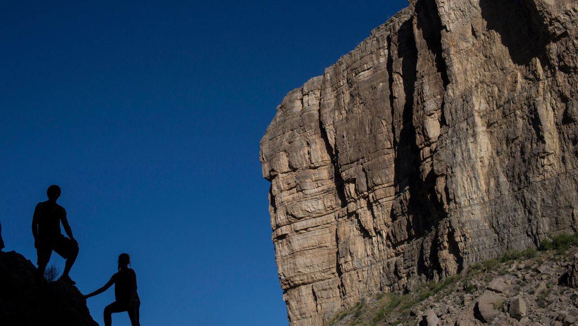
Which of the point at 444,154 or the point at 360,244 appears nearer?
the point at 444,154

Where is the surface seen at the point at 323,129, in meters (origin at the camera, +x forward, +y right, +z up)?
(59.41, 2.66, 2.64)

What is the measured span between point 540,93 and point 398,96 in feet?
46.4

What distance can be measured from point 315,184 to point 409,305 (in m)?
19.5

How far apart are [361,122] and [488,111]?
14.4 meters

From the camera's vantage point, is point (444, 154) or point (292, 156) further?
point (292, 156)

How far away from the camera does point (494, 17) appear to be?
42781 millimetres

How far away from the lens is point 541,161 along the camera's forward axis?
37594 millimetres

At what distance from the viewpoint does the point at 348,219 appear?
55.5 metres

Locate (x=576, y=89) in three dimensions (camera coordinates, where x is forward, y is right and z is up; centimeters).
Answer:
(3709, 1400, 356)

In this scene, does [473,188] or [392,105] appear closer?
[473,188]

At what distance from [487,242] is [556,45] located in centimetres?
1048

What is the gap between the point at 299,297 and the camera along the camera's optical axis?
57.3 meters

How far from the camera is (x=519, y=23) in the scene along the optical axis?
41.0 meters

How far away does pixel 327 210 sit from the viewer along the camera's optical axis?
57.8m

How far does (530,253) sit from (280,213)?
1081 inches

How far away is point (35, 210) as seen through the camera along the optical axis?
9.13m

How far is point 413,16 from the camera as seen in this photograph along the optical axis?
49656 mm

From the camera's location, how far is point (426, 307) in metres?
37.7

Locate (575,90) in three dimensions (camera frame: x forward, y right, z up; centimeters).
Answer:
(3716, 1394, 352)

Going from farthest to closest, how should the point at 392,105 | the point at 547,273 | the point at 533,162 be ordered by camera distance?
the point at 392,105 → the point at 533,162 → the point at 547,273

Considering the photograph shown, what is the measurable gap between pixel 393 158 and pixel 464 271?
14.4 metres

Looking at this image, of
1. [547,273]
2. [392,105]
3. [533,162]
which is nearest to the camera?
[547,273]
